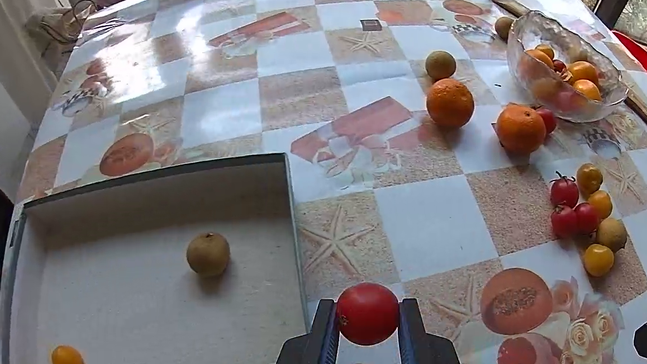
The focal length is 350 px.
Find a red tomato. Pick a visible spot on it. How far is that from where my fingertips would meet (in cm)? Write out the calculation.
Where the fingertips would meet: pixel (368, 310), depth ~ 13.1 cm
Red tomato: pixel (367, 312), depth ~ 11.2 cm
Forward = object depth - fingertip depth = 11.2 - 13.1 = -1.9 cm
Right of the fingertips ~ 0.0 cm
Down from the fingertips ~ -0.4 cm
Distance = sqrt(forward**2 + right**2 + down**2) = sqrt((-1.9)**2 + 0.0**2 + (-0.4)**2) = 1.9 cm
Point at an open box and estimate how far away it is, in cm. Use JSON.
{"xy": [165, 197], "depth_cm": 19.0}
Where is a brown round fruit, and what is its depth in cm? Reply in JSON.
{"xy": [208, 254], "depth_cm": 16.9}
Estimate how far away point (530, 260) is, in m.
0.208
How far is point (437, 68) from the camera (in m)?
0.265
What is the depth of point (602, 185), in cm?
24.3
